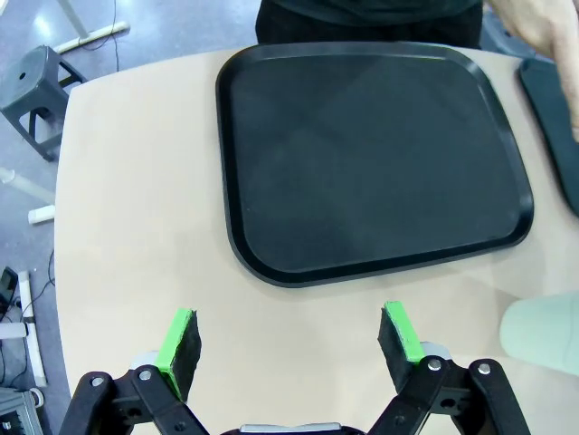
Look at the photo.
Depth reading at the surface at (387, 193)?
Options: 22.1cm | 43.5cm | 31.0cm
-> 31.0cm
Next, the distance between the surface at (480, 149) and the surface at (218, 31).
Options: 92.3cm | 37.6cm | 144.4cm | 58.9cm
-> 144.4cm
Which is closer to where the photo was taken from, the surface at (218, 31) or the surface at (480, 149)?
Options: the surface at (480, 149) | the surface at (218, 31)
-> the surface at (480, 149)
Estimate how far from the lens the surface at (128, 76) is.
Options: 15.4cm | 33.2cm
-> 33.2cm
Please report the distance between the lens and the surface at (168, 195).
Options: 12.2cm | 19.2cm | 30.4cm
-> 30.4cm
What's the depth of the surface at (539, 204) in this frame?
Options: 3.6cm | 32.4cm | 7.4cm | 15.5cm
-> 32.4cm
